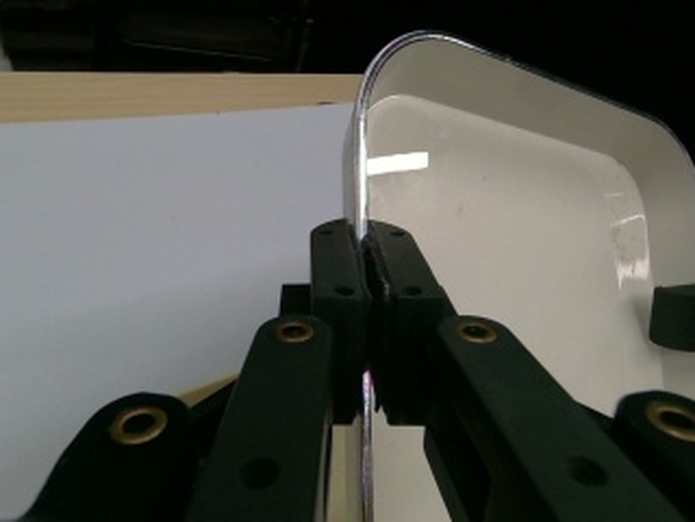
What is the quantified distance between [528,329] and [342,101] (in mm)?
368

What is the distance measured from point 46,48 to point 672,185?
180.2cm

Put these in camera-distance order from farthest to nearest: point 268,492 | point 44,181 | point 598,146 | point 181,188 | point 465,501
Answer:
point 181,188, point 44,181, point 598,146, point 465,501, point 268,492

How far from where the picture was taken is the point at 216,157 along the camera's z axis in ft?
1.095

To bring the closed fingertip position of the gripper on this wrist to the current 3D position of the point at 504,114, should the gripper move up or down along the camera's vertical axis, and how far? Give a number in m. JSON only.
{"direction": "up", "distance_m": 0.055}

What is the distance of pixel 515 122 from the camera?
0.178m

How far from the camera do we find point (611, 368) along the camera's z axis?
184 millimetres

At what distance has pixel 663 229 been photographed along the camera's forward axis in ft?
0.656

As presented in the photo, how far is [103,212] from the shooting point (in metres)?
0.263

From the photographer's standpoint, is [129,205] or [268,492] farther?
[129,205]

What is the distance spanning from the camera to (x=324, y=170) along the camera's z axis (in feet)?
1.210

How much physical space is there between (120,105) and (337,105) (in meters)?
0.197

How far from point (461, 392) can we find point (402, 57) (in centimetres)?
11.2

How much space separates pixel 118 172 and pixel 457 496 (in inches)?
11.30

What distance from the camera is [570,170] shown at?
0.191 m

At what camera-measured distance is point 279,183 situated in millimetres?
337

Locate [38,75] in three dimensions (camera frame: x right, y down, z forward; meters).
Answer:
(-0.245, -0.147, 0.359)

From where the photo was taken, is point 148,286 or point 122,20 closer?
point 148,286

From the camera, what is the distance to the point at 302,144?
0.385 m

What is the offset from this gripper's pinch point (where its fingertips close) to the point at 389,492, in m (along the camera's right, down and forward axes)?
(0.006, 0.055, 0.004)

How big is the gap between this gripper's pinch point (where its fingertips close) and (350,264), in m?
0.018

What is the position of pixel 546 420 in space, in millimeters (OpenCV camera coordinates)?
(23, 18, 55)

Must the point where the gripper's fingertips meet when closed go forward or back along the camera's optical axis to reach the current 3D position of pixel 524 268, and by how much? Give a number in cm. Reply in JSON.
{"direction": "forward", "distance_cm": 6.3}

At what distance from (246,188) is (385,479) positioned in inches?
9.59

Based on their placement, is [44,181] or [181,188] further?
[181,188]

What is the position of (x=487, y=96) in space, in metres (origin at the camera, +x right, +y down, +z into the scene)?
(0.049, -0.057, 0.167)

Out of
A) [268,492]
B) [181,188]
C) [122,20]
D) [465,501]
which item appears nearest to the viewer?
[268,492]
